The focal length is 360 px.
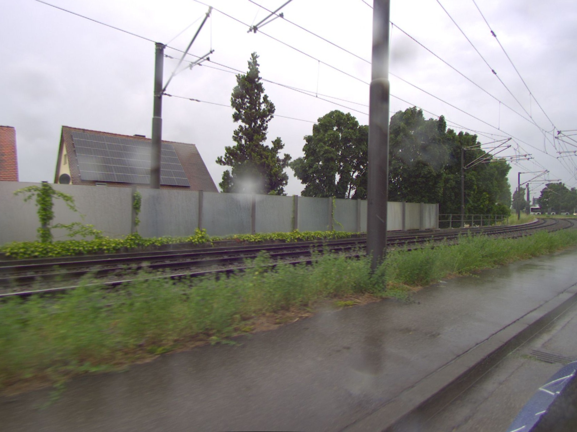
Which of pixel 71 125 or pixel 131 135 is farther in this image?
pixel 131 135

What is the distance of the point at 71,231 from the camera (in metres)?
10.1

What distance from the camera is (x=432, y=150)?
26636 millimetres

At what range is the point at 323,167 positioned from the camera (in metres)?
20.1

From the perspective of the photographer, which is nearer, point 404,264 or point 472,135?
point 404,264

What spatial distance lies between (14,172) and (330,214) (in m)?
18.4

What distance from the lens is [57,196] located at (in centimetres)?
980

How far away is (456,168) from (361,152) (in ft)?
52.2

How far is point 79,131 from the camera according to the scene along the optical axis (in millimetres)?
26079

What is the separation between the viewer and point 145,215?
38.1 ft

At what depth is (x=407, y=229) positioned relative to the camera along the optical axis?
23.4 meters

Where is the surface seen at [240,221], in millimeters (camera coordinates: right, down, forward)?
(-1947, 230, 14315)

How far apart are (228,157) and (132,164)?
7.35 metres

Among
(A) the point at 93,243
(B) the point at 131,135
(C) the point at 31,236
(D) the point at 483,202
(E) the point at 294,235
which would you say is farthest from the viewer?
(D) the point at 483,202

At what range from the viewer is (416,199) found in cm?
2732

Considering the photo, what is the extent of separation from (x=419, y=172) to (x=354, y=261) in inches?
910

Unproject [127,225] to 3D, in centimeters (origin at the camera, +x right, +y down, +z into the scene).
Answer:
(-520, 31, 1120)

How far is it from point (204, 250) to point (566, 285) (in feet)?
31.0

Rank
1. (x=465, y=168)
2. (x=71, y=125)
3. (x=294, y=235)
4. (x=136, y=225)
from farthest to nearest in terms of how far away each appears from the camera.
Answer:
(x=465, y=168), (x=71, y=125), (x=294, y=235), (x=136, y=225)

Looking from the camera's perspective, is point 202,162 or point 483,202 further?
point 483,202

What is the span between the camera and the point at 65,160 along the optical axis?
87.0 feet

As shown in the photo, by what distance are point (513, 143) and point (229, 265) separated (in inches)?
1238

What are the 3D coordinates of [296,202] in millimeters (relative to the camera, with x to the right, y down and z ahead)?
(352, -591, 16409)
